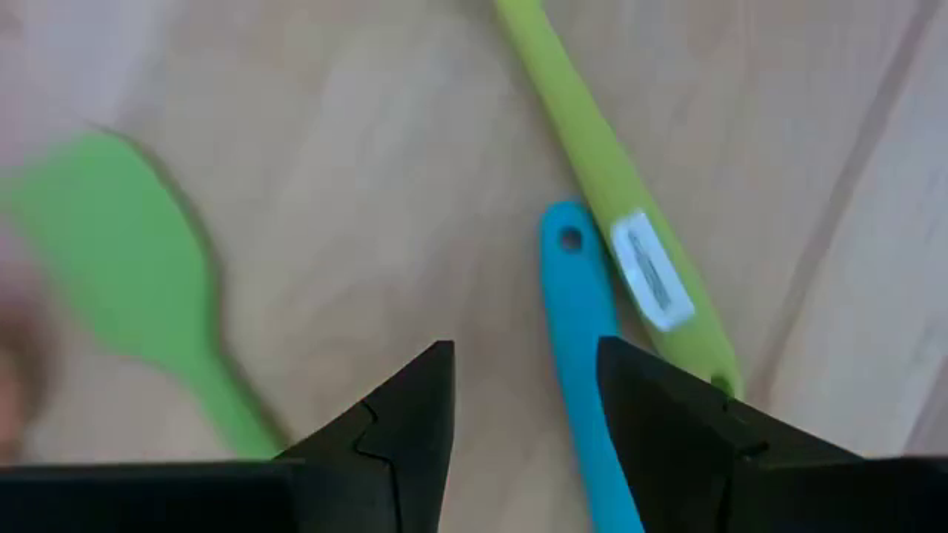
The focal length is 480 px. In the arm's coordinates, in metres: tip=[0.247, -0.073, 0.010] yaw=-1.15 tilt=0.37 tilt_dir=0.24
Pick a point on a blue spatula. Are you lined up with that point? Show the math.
Blue spatula: pixel (585, 372)
Where the gripper would land: (510, 342)
Error right in the picture: about 0.019 m
Error up in the picture: about -0.007 m
Picture right, in the arm's axes = (cos(yaw), sin(yaw)) = (cos(-1.15), sin(-1.15)) = (0.408, -0.913)
Picture up, in the arm's axes = (-sin(yaw), cos(yaw)) = (0.913, 0.408)
Move = error right * picture right + error up * picture up = 0.019 * (0.408, -0.913) + (-0.007) * (0.913, 0.408) = (0.001, -0.020) m
Goal = tip + move = (0.247, -0.073) + (0.001, -0.020) = (0.248, -0.093) m
Length of the move = sqrt(0.001^2 + (-0.020)^2) = 0.02002 m
Lined up (within 0.02 m)? 0.02002 >= 0.02, so no
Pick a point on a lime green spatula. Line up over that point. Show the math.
Lime green spatula: pixel (622, 245)
Where the gripper would land: (510, 342)
Error right in the picture: about 0.027 m
Error up in the picture: about 0.025 m
Picture right, in the arm's axes = (cos(yaw), sin(yaw)) = (cos(-1.15), sin(-1.15)) = (0.408, -0.913)
Picture up, in the arm's axes = (-sin(yaw), cos(yaw)) = (0.913, 0.408)
Move = error right * picture right + error up * picture up = 0.027 * (0.408, -0.913) + 0.025 * (0.913, 0.408) = (0.034, -0.014) m
Goal = tip + move = (0.247, -0.073) + (0.034, -0.014) = (0.281, -0.087) m
Length of the move = sqrt(0.034^2 + (-0.014)^2) = 0.037 m
Already lined up (within 0.02 m)? 0.037 >= 0.02, so no
